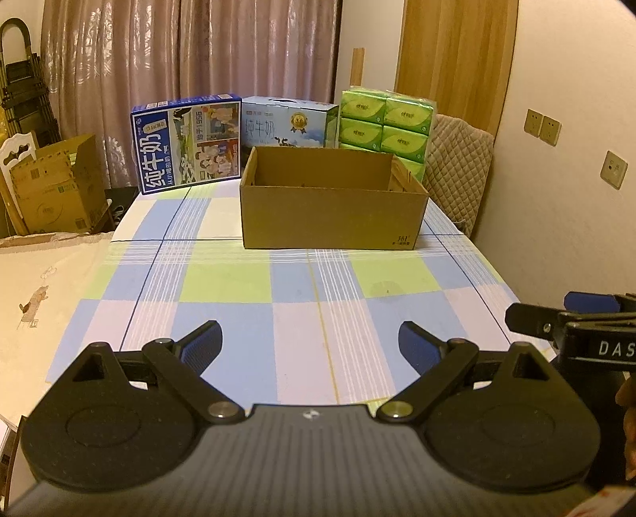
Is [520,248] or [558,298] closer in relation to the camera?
[558,298]

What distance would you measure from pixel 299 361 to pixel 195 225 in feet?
1.245

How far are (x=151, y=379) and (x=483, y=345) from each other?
0.450 metres

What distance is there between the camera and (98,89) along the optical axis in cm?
122.0

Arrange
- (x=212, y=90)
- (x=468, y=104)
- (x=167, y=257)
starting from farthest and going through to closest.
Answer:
(x=212, y=90)
(x=468, y=104)
(x=167, y=257)

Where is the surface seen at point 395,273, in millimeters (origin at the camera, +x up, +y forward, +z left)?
(-37, 515, -153)

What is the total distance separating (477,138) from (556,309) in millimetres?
1022

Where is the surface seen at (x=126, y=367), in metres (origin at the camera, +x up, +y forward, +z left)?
(-0.038, 0.078, 0.060)

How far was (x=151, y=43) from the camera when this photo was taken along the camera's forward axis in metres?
1.159

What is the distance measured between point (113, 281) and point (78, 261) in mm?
649

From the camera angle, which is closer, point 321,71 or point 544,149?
point 544,149

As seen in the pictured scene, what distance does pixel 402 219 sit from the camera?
0.522 meters

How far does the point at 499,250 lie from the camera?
1028 mm

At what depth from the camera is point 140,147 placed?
0.600 metres

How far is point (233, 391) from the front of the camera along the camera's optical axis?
31.7cm

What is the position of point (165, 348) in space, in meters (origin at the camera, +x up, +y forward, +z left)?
(-0.031, 0.085, 0.047)

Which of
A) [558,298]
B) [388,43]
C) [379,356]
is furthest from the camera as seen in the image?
[388,43]

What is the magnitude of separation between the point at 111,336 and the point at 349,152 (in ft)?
1.959

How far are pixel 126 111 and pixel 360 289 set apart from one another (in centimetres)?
173.2

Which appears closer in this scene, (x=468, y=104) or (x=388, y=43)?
(x=388, y=43)

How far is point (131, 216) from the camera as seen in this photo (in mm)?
600

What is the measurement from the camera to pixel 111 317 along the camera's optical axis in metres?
0.375

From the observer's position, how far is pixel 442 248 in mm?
586
